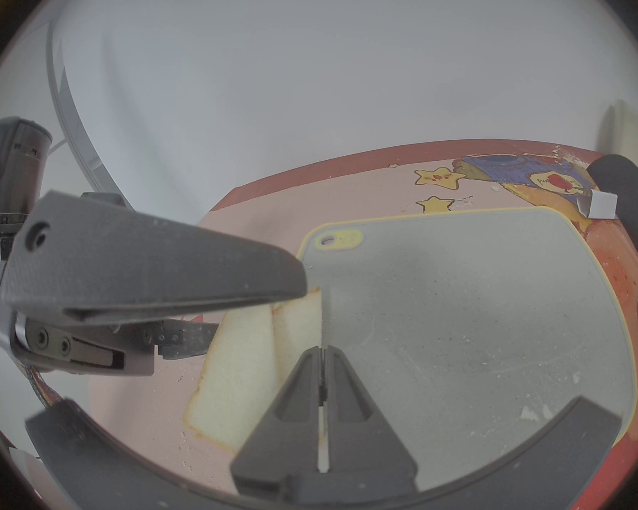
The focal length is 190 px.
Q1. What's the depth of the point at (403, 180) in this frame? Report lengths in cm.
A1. Approximately 20.5 cm.

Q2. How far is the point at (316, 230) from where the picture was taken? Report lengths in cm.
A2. Approximately 18.5 cm.

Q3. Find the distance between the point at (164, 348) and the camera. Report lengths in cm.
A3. Approximately 8.9 cm.

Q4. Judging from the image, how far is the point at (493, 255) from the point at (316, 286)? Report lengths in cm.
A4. Approximately 13.0 cm.

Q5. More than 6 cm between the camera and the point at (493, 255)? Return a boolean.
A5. True

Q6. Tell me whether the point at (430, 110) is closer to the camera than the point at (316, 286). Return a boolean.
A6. False

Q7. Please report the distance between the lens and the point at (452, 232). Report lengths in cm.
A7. Approximately 12.6 cm.

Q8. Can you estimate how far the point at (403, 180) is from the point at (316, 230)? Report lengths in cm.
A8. Approximately 12.6 cm.

